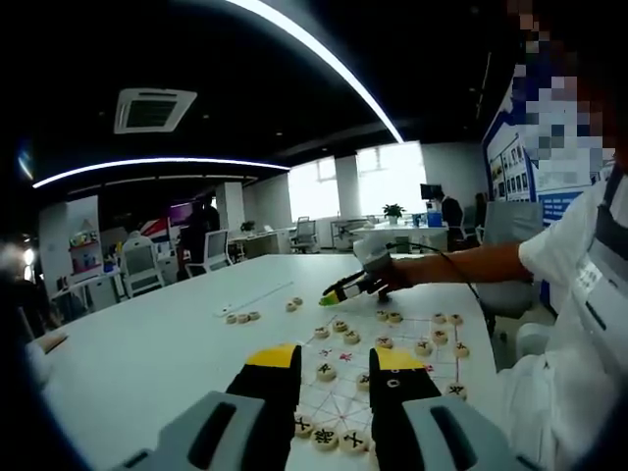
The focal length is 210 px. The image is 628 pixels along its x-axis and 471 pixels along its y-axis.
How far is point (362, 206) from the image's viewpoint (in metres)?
4.873

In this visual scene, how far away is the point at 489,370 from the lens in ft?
0.602

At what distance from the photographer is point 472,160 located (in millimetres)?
3443

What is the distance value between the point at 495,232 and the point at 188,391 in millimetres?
1574

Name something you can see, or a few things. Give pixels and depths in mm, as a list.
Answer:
- chessboard [343, 392]: 216 mm

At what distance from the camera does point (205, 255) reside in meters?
2.011

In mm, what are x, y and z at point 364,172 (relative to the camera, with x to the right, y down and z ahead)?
(853, -1972, 4701)

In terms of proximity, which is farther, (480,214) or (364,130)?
(364,130)

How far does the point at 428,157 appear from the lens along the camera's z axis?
392.3cm

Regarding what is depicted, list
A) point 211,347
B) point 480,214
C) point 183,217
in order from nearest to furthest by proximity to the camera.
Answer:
1. point 211,347
2. point 183,217
3. point 480,214

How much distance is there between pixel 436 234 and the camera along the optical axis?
200.7 centimetres

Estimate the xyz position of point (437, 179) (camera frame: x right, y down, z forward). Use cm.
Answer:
(238.7, -165.4, 394.0)

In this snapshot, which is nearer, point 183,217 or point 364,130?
point 183,217

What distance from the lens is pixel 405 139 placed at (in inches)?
157.35

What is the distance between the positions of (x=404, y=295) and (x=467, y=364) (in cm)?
28.1

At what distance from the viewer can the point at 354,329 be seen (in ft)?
1.215

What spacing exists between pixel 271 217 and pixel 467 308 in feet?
21.011

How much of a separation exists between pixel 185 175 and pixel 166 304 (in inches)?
215.79
